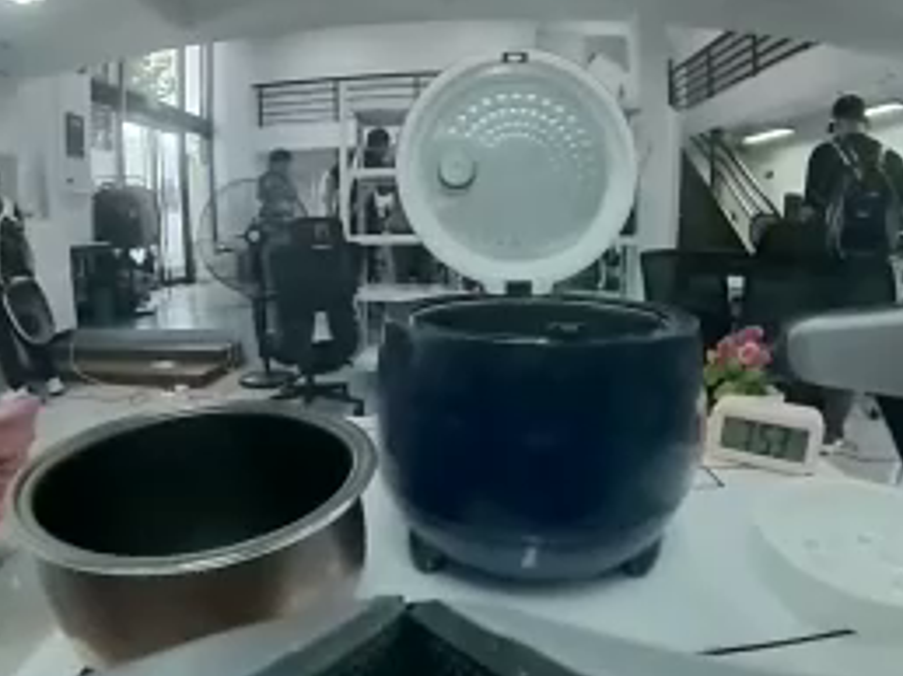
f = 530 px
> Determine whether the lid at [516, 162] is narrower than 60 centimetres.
yes
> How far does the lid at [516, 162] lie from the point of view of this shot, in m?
0.563 metres from the camera.
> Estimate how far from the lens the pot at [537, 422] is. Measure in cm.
It's roughly 36.2 centimetres from the lens.
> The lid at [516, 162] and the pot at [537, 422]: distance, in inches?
I'd say 12.9 inches.
